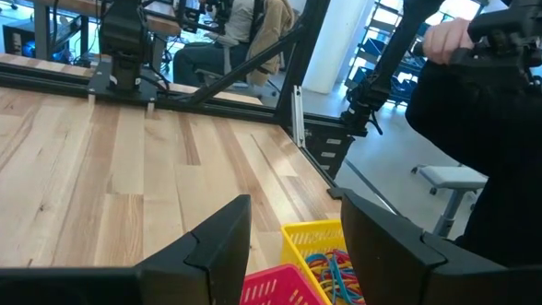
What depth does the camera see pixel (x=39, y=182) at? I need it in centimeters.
35.5cm
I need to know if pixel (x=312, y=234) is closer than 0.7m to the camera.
Yes
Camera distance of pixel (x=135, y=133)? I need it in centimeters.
52.2cm
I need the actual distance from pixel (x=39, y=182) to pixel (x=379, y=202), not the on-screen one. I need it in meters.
2.320m
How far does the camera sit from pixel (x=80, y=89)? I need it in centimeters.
57.6cm
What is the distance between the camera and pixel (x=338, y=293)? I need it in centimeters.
31.8cm
